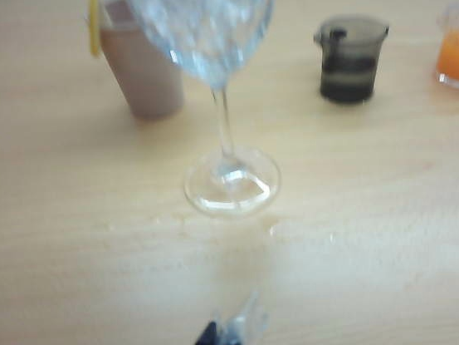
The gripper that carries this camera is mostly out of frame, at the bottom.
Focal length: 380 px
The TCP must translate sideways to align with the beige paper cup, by 8.6 centimetres to the left.
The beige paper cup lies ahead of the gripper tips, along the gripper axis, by 26.4 centimetres.
